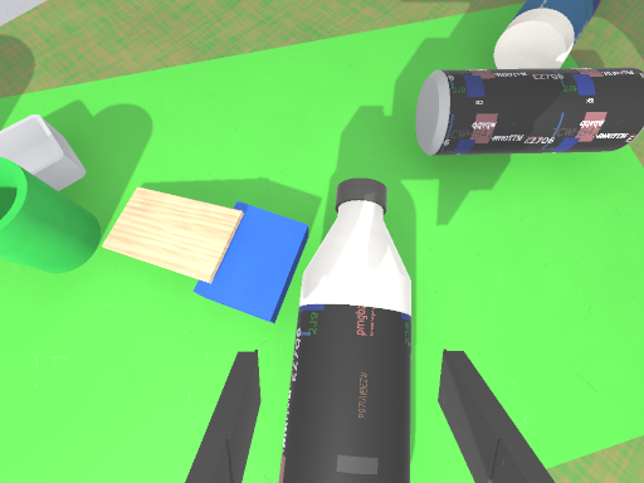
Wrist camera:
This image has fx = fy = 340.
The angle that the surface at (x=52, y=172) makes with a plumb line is 1 deg.
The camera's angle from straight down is 19 deg.
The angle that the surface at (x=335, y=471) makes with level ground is 13 deg.
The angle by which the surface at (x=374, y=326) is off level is 12 deg.
